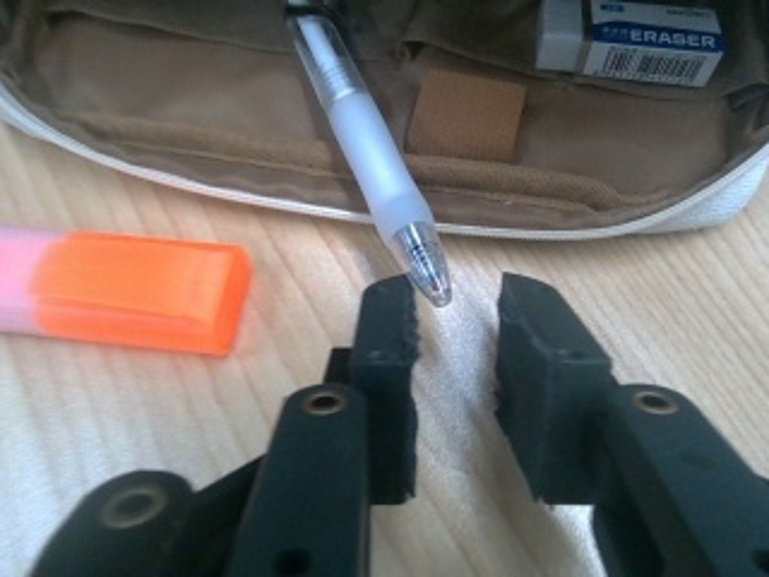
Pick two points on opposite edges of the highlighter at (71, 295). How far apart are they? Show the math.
Physical size ≈ 2.3 cm
Opposite edges: (67, 338), (77, 232)
Apparent size = sqrt((77 - 67)^2 + (338 - 232)^2) = 106 px
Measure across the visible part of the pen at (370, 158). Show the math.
Physical size ≈ 1.1 cm
Opposite edges: (352, 168), (395, 147)
Apparent size = sqrt((395 - 352)^2 + (168 - 147)^2) = 48 px
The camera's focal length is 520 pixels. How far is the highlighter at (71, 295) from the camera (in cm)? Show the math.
Distance = focal length * physical size / apparent size = 520 * 2.3 / 106 = 11.3 cm
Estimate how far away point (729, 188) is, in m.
0.112
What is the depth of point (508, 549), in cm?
9.4
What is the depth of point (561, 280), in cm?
11.6
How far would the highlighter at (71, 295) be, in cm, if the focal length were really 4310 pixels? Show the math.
Distance = focal length * physical size / apparent size = 4310 * 2.3 / 106 = 93.5 cm
